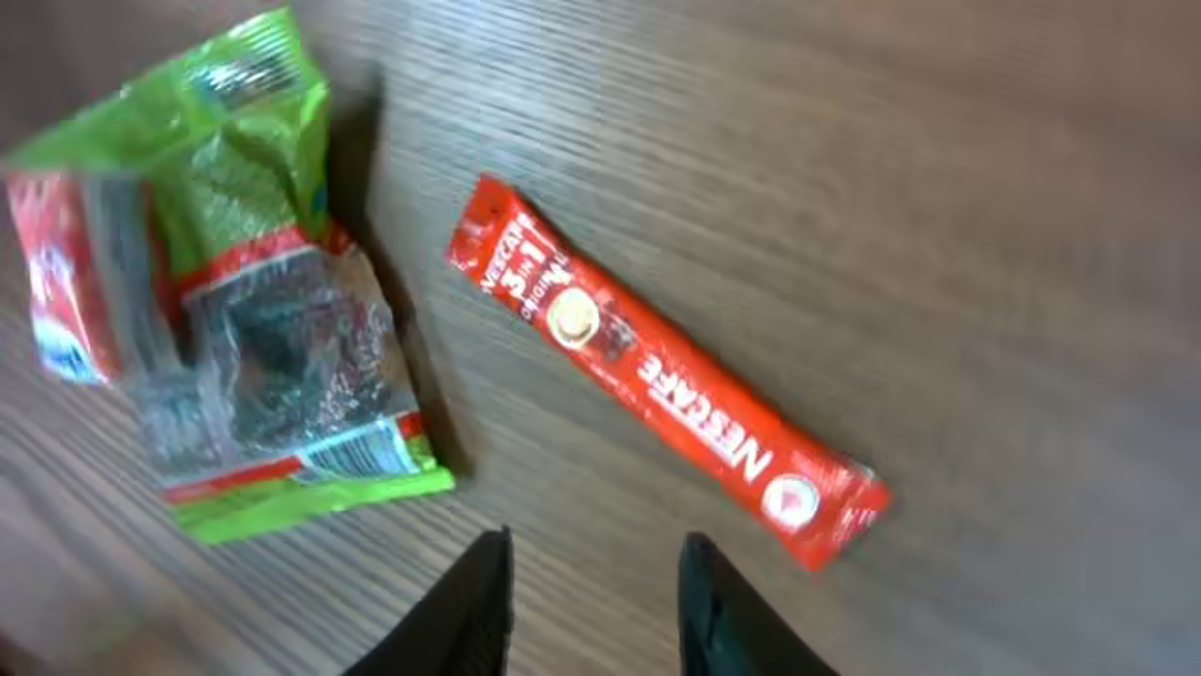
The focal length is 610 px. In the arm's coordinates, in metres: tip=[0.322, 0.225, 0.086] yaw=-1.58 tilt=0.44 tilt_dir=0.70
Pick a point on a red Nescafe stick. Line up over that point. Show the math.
Red Nescafe stick: at (811, 494)
Where the gripper would land: (687, 422)
Offset right in the picture ~ 0.036 m
Offset up in the picture ~ -0.018 m
Picture right, in the arm's axes = (cos(yaw), sin(yaw)) = (cos(-1.58), sin(-1.58)) = (-0.009, -1.000)
Picture up, in the arm's axes = (-sin(yaw), cos(yaw)) = (1.000, -0.009)
Move = offset right * picture right + offset up * picture up = 0.036 * (-0.009, -1.000) + (-0.018) * (1.000, -0.009) = (-0.018, -0.036) m
New position = tip + move = (0.322, 0.225) + (-0.018, -0.036) = (0.304, 0.189) m
Length of the move = sqrt((-0.018)**2 + (-0.036)**2) = 0.040 m
Lined up before the move (within 0.02 m)? 0.040 >= 0.02, so no
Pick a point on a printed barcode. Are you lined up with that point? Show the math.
Printed barcode: at (368, 457)
Where the gripper would land: (687, 422)
Offset right in the picture ~ -0.106 m
Offset up in the picture ~ -0.018 m
Picture right, in the arm's axes = (cos(yaw), sin(yaw)) = (cos(-1.58), sin(-1.58)) = (-0.009, -1.000)
Picture up, in the arm's axes = (-sin(yaw), cos(yaw)) = (1.000, -0.009)
Move = offset right * picture right + offset up * picture up = -0.106 * (-0.009, -1.000) + (-0.018) * (1.000, -0.009) = (-0.017, 0.106) m
New position = tip + move = (0.322, 0.225) + (-0.017, 0.106) = (0.305, 0.331) m
Length of the move = sqrt((-0.017)**2 + 0.106**2) = 0.107 m
Lined up (within 0.02 m)? 0.107 >= 0.02, so no
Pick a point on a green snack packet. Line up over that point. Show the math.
Green snack packet: at (276, 410)
Where the gripper would land: (687, 422)
Offset right in the picture ~ -0.141 m
Offset up in the picture ~ -0.003 m
Picture right, in the arm's axes = (cos(yaw), sin(yaw)) = (cos(-1.58), sin(-1.58)) = (-0.009, -1.000)
Picture up, in the arm's axes = (-sin(yaw), cos(yaw)) = (1.000, -0.009)
Move = offset right * picture right + offset up * picture up = -0.141 * (-0.009, -1.000) + (-0.003) * (1.000, -0.009) = (-0.002, 0.141) m
New position = tip + move = (0.322, 0.225) + (-0.002, 0.141) = (0.320, 0.366) m
Length of the move = sqrt((-0.002)**2 + 0.141**2) = 0.141 m
Lined up before the move (within 0.02 m)? 0.141 >= 0.02, so no
